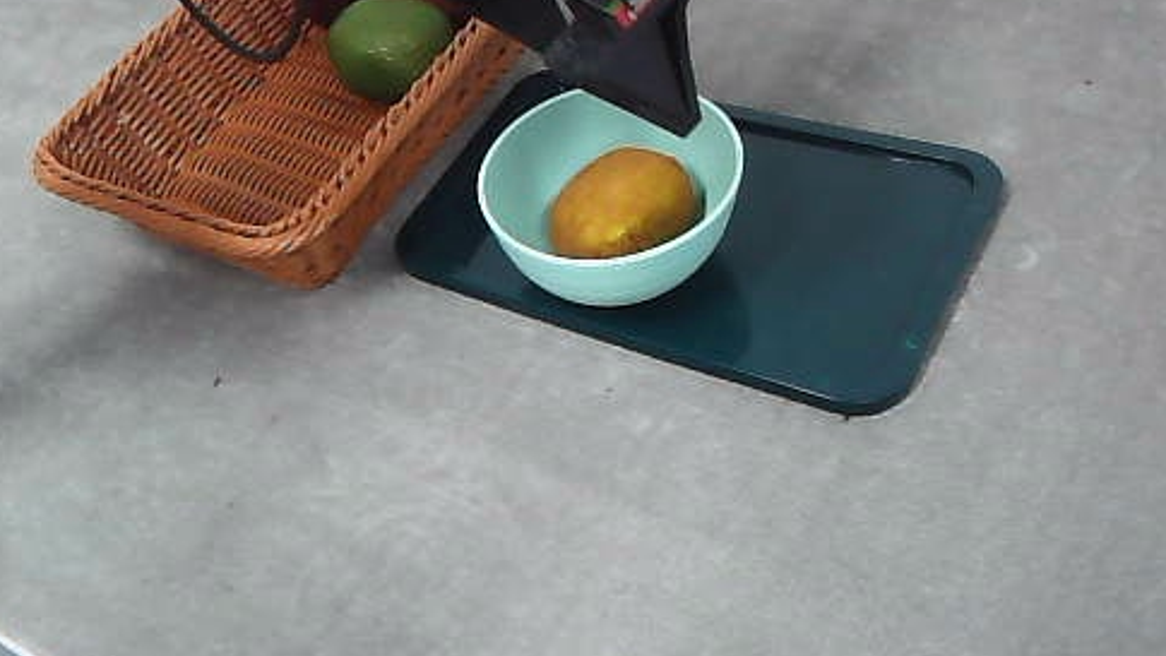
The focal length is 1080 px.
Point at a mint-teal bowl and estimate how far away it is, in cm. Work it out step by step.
Position in the image: (570, 130)
Endpoints: (476, 190), (733, 210)
Size in pixels = √((733 − 476)² + (210 − 190)²) = 258 px
Actual size ≈ 11.7 cm
Distance from the camera = focal length × actual size ÷ size in pixels = 1080 × 11.7 ÷ 258 = 49.0 cm
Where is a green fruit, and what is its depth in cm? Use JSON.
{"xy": [383, 37], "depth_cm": 58.2}
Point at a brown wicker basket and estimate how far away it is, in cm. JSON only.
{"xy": [260, 167], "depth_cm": 61.4}
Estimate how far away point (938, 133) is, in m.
0.542
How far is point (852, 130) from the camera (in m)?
0.546
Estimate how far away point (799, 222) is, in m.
0.523
